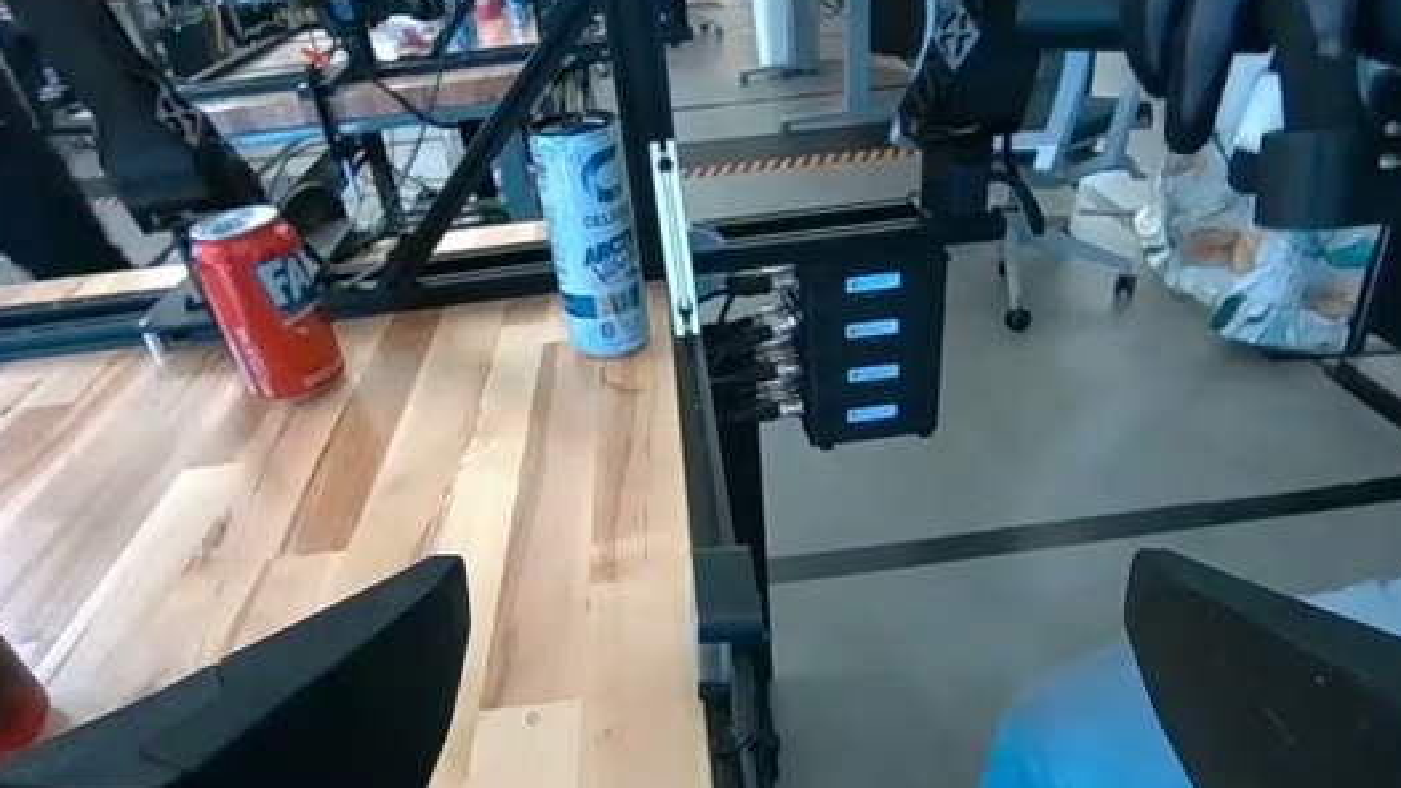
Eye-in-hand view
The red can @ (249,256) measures 6.4 cm across.
